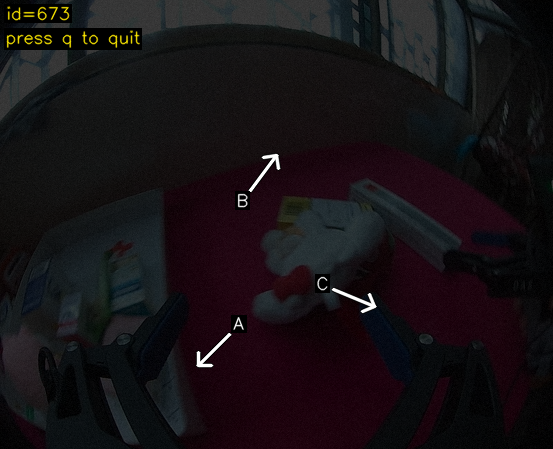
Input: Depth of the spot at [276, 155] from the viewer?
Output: 44.1 cm or so.
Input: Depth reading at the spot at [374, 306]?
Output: It's 9.1 cm away.
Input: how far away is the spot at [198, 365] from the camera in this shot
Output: Around 13.8 cm.
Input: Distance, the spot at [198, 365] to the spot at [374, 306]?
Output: approx 13.8 cm
